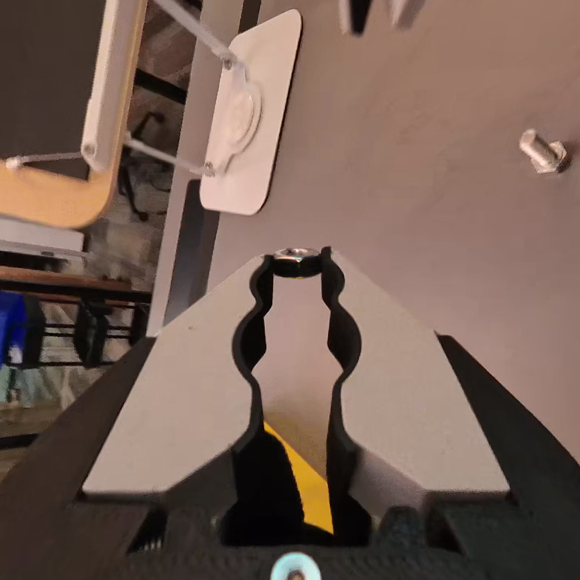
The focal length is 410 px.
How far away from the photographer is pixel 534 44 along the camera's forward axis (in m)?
0.25

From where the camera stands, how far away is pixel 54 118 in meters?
0.39

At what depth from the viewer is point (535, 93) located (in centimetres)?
25.1

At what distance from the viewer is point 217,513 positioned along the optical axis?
0.07 metres

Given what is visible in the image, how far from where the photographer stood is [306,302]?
1.295ft

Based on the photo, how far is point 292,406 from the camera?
396 mm

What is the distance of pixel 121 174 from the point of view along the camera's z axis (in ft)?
9.00

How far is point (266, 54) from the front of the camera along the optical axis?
1.600 feet
